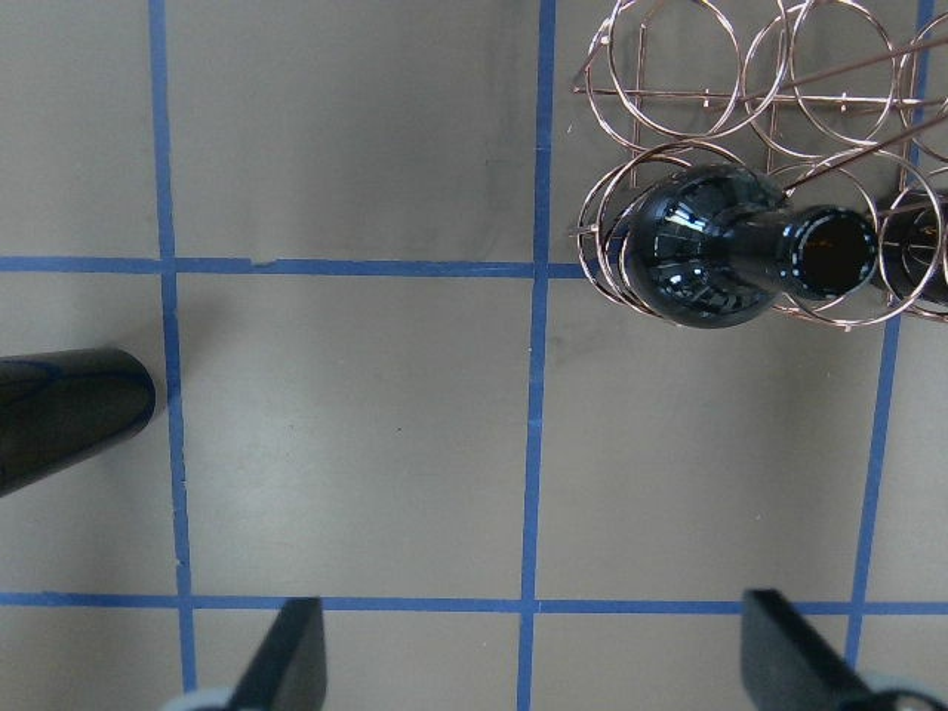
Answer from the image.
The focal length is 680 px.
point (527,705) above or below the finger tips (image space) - below
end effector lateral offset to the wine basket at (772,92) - 13.5 cm to the right
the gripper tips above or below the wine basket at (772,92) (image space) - below
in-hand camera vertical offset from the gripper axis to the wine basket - 17.2 cm up
